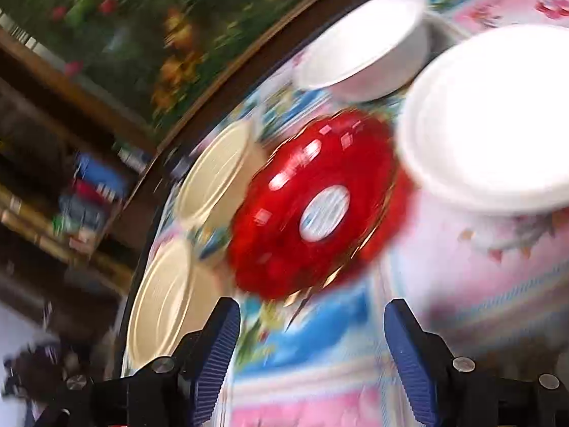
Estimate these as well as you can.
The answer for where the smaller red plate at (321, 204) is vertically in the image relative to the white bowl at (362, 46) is down.
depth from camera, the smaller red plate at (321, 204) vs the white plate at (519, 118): farther
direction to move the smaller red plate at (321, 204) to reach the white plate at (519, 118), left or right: right
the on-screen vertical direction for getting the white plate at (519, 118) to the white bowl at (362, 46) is up
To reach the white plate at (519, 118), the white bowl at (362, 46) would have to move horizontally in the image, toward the right.
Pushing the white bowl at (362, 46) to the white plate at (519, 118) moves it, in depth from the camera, closer
